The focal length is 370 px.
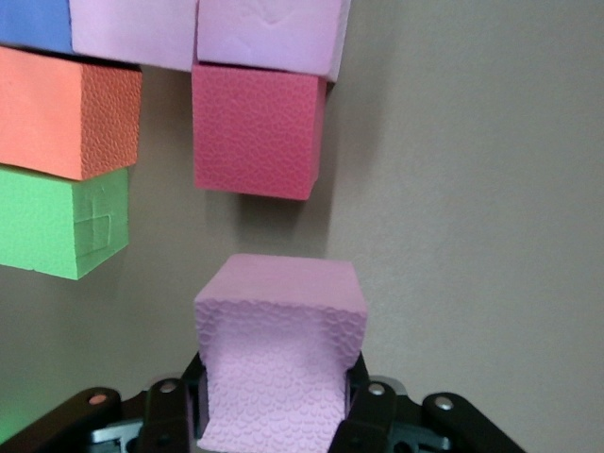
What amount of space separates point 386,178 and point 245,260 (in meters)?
0.11

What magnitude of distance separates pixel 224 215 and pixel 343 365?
0.15 m

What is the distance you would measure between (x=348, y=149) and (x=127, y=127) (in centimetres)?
13.9

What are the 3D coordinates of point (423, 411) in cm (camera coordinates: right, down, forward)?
(3.5, 5.4, 10.9)

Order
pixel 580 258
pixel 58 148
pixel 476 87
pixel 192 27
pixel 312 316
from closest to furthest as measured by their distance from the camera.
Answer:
pixel 312 316 < pixel 192 27 < pixel 58 148 < pixel 476 87 < pixel 580 258

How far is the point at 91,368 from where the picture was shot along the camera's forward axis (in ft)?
1.03

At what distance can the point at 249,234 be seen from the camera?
0.839ft

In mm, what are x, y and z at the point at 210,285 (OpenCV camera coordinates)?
(-36, 21, 139)

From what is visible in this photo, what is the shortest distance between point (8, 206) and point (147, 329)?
135mm

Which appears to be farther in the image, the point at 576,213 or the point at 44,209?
the point at 576,213

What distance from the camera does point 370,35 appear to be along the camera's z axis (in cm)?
20.7

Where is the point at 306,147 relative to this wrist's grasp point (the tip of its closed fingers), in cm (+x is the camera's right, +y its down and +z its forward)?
(1.1, -10.2, 1.1)

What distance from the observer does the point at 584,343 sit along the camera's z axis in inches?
10.03

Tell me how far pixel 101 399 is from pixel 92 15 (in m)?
0.17

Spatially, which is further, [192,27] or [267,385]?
[192,27]

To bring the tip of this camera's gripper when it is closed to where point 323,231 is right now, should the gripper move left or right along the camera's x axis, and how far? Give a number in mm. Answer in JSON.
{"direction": "right", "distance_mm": 23}

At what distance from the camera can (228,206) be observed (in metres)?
0.25

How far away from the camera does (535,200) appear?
8.91 inches

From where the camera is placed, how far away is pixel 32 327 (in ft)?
1.00

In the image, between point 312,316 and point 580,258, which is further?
point 580,258

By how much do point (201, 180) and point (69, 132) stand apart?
72 mm

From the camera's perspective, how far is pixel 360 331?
0.13 m

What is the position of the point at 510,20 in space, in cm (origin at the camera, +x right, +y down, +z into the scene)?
(11.1, -11.4, 19.6)

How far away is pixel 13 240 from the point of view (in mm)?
211

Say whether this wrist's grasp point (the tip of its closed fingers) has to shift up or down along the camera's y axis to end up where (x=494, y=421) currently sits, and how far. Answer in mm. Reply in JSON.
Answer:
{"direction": "down", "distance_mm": 88}

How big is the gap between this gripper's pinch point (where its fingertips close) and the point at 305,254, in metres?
0.10

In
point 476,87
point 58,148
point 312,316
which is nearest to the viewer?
point 312,316
